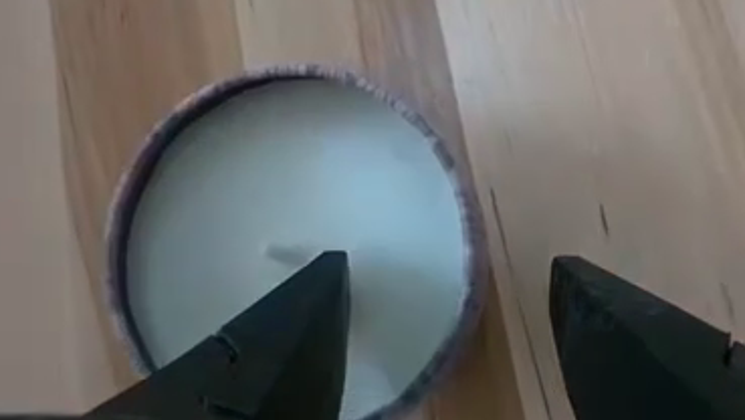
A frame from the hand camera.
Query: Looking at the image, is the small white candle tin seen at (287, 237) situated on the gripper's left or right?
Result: left
